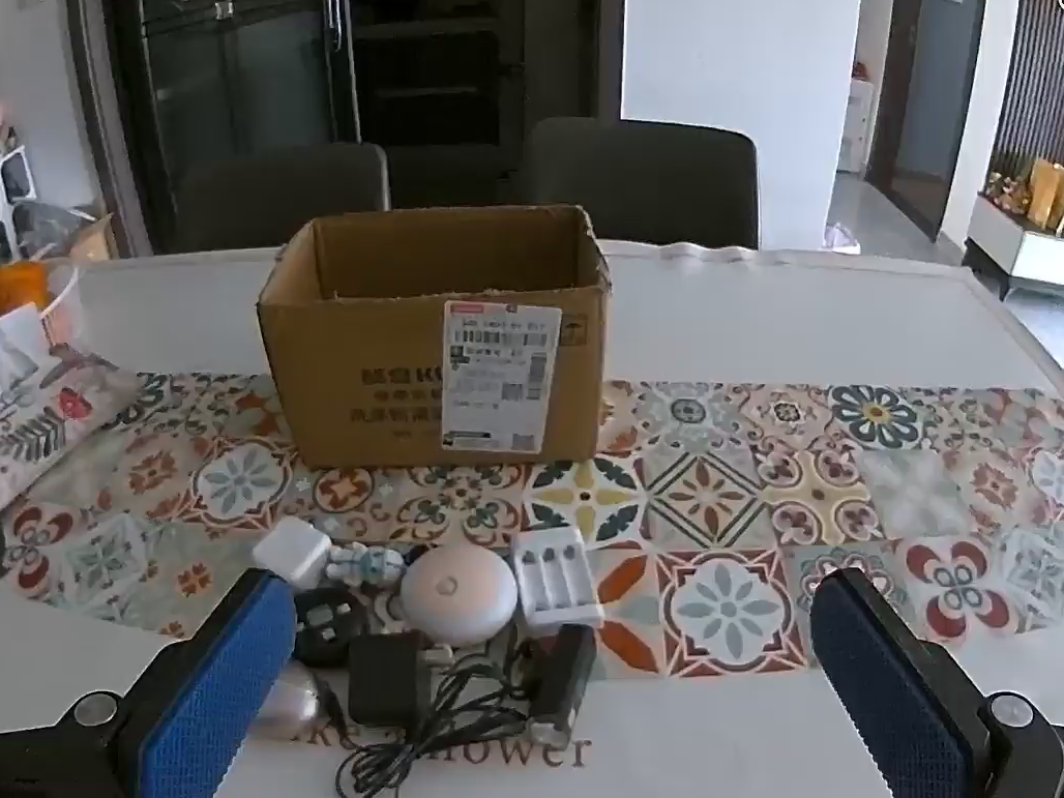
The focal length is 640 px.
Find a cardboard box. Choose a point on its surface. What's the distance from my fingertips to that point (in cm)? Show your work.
Where the fingertips would meet: at (556, 568), depth ≈ 12.9 cm
Cardboard box: at (424, 336), depth ≈ 40.8 cm
Ahead = object depth − fingertip depth = 40.8 − 12.9 = 27.9 cm
Right of the fingertips ≈ -8.3 cm
Down from the fingertips ≈ -7.3 cm
Total distance = √(ahead² + right² + down²) = √(27.9² + (-8.3)² + (-7.3)²) = 30.0 cm
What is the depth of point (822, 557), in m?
0.416
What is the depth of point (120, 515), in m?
0.430
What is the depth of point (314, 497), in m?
0.462
